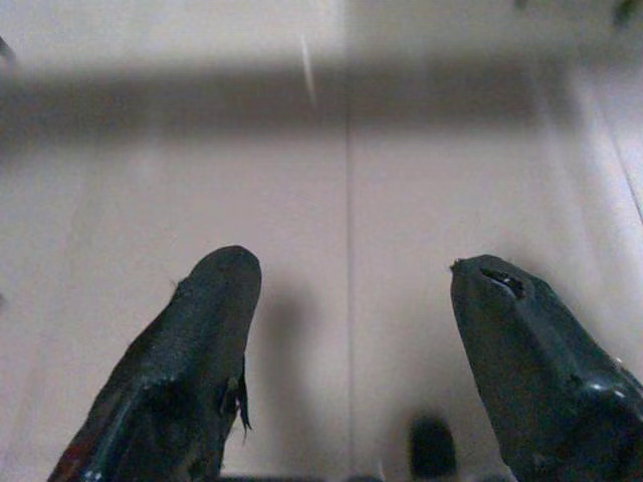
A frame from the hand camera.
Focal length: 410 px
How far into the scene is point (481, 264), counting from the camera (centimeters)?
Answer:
8.9
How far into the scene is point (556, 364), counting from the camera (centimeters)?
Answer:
6.2
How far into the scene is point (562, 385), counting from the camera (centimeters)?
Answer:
6.1
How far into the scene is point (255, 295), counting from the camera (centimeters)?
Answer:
9.4
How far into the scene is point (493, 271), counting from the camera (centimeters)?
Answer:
8.8
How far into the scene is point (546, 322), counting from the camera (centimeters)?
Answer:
6.7
